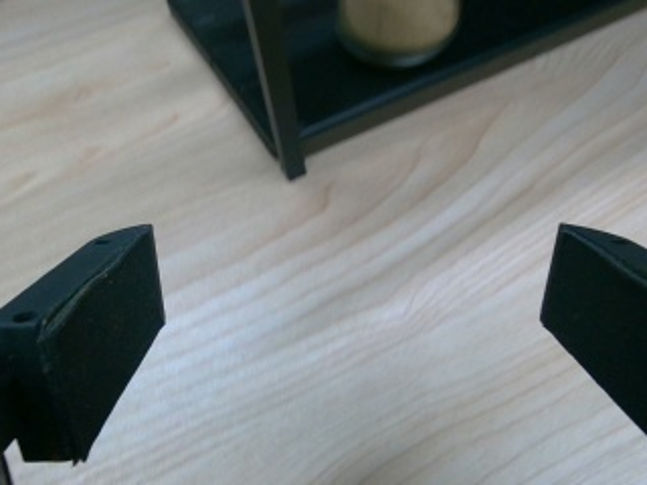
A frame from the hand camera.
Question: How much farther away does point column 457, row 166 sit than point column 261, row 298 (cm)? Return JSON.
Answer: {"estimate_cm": 2.4}

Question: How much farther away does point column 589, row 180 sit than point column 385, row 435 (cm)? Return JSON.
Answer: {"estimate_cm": 4.2}

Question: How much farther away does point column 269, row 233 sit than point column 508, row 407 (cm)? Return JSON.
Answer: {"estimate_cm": 3.9}

